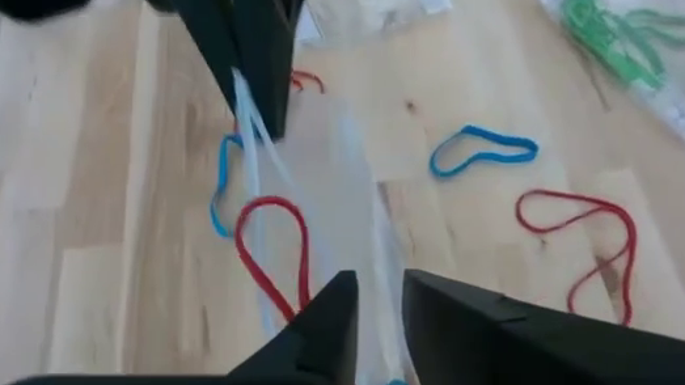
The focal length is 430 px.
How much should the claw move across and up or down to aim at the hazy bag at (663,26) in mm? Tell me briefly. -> Jog 241 millimetres to the right and 77 millimetres up.
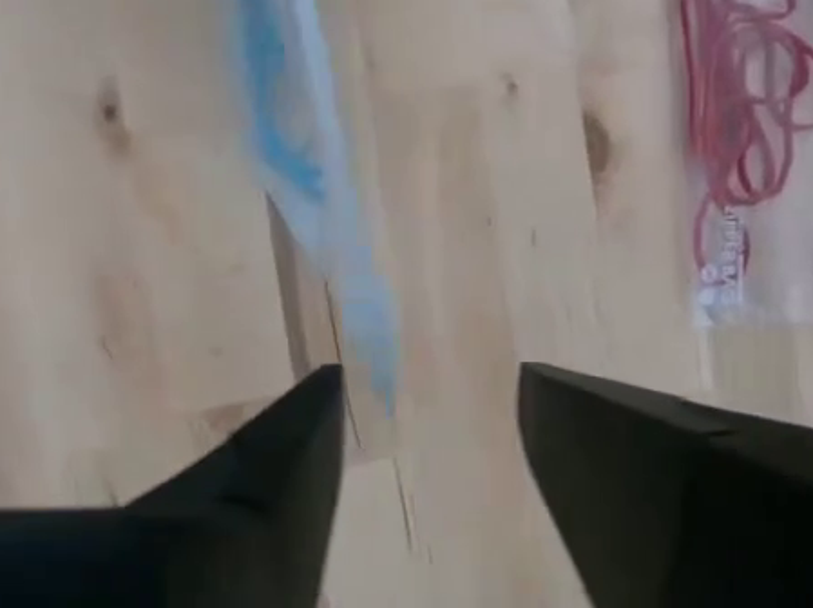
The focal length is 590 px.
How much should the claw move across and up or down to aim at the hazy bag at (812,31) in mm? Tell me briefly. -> Jog 184 millimetres to the right and 71 millimetres up.
